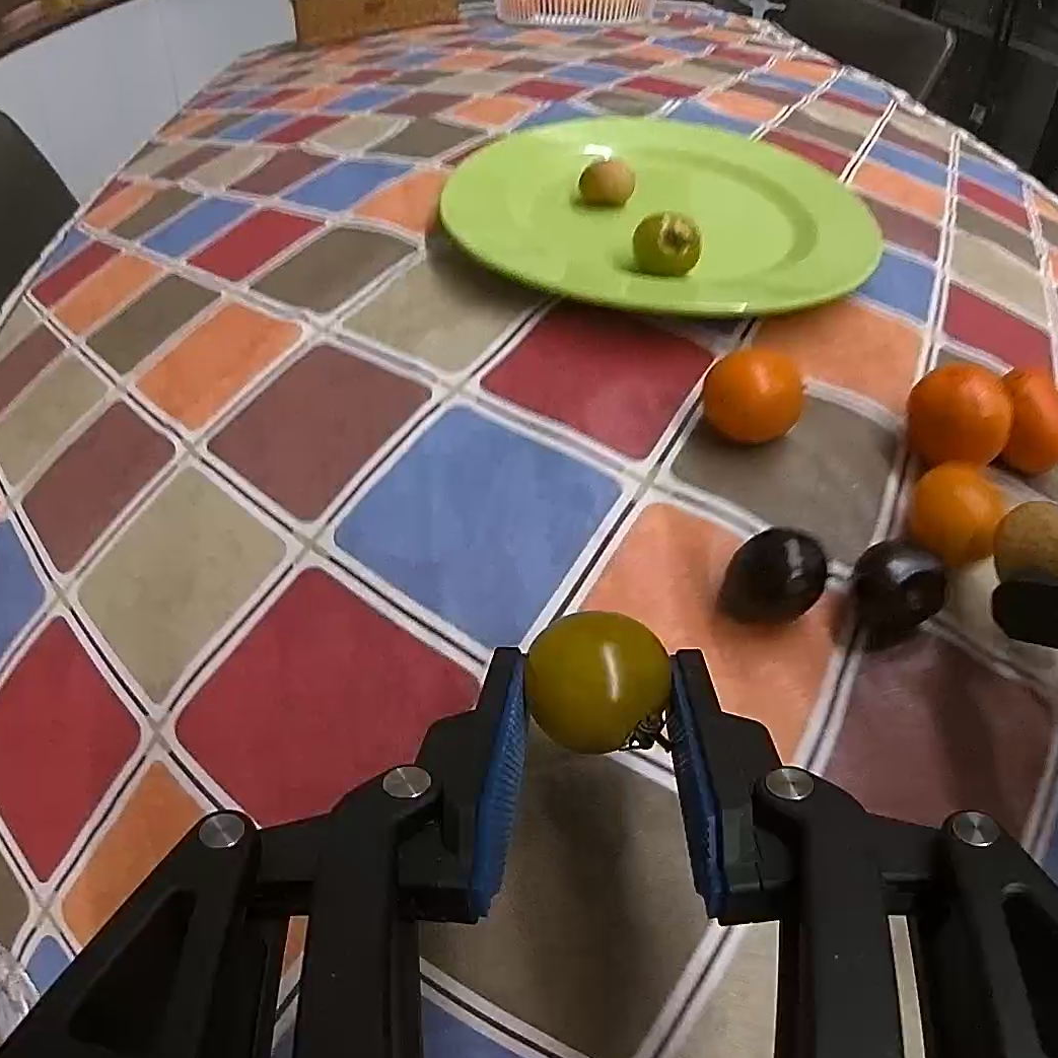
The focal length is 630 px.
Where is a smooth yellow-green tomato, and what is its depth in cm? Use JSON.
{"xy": [594, 673], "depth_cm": 10.6}
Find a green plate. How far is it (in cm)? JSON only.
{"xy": [792, 238], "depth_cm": 28.4}
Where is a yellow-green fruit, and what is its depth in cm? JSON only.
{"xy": [667, 242], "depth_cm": 23.8}
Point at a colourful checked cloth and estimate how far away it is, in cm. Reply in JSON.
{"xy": [234, 503], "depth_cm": 18.4}
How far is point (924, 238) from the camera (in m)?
0.316
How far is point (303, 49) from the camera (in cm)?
68.4
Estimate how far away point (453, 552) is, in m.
0.177
